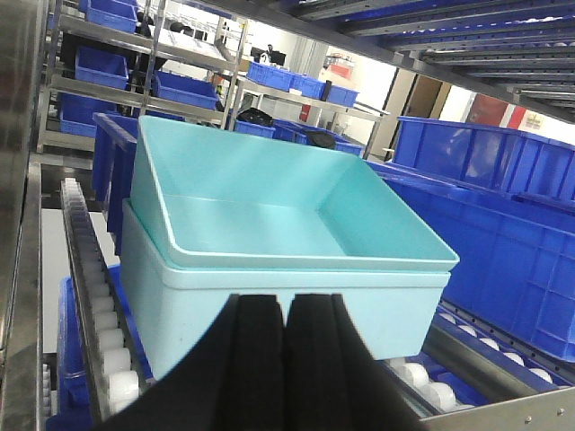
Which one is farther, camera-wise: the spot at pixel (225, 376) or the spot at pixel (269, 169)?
The spot at pixel (269, 169) is more distant.
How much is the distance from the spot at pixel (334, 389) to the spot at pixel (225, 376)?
The distance is about 2.1 cm.
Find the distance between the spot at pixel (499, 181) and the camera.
That's 101.9 cm.
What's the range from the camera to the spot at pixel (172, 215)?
I'd say 54.1 cm.
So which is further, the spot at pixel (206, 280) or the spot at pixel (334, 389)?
The spot at pixel (206, 280), I'd say.
